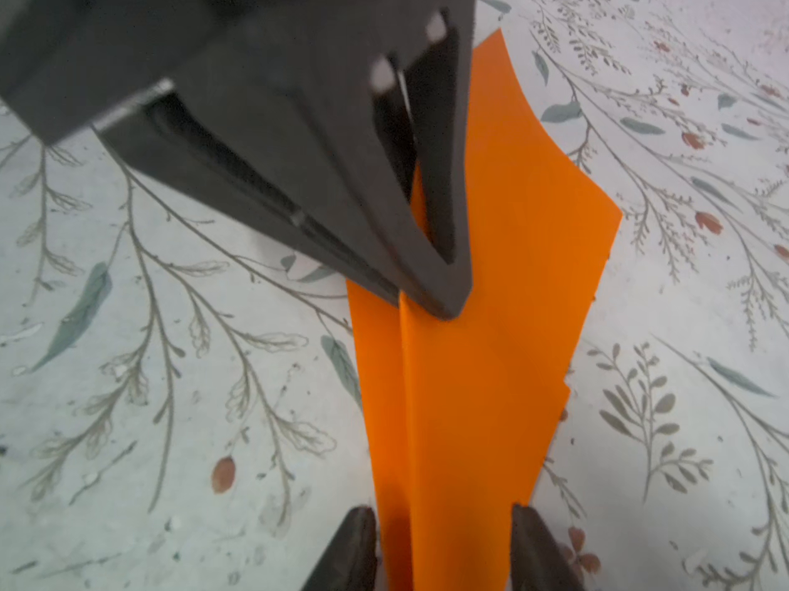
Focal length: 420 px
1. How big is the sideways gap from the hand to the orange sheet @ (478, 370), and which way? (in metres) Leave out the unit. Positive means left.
-0.011
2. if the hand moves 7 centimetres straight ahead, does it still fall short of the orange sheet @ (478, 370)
Nope
